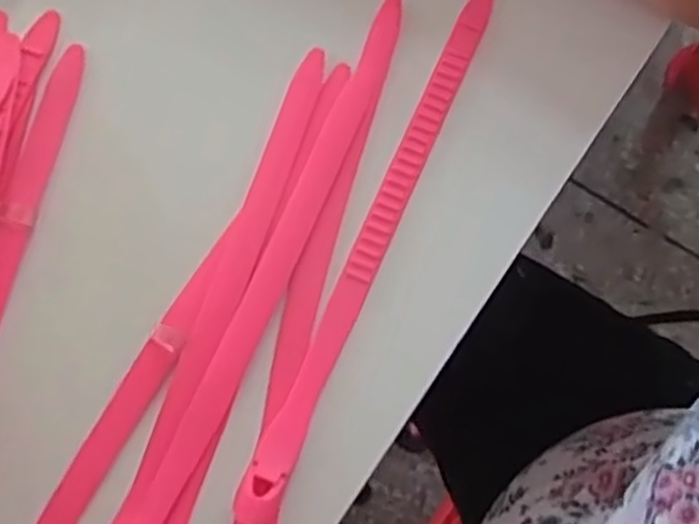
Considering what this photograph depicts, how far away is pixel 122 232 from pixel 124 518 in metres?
0.122

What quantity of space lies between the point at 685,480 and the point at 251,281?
0.535 feet

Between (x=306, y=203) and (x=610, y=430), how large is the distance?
19.9 cm

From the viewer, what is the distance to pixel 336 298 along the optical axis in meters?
0.292

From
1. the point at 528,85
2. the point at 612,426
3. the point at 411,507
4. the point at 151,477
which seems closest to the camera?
the point at 151,477

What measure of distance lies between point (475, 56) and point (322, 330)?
0.416 feet

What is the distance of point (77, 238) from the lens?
1.091 feet

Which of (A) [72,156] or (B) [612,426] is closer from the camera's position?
(A) [72,156]

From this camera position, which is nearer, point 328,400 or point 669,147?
point 328,400

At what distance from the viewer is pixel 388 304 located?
291 mm

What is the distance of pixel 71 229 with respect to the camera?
332 millimetres

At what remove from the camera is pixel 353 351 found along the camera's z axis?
0.939 feet

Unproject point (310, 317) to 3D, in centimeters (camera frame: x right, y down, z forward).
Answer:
(-1.4, 2.1, 29.4)

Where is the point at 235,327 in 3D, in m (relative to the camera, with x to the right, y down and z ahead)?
(-0.042, 0.024, 0.291)

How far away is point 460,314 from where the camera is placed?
0.950 feet

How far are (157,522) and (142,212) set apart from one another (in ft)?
0.440

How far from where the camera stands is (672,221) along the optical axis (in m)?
1.123

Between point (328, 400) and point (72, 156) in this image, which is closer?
point (328, 400)

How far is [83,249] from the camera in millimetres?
334

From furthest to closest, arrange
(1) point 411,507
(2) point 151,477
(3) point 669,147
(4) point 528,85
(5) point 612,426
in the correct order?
(3) point 669,147
(1) point 411,507
(5) point 612,426
(4) point 528,85
(2) point 151,477

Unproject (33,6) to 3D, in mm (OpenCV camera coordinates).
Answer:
(-131, -106, 334)

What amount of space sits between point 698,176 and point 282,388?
1.010m

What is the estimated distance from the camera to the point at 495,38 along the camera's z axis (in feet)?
1.045
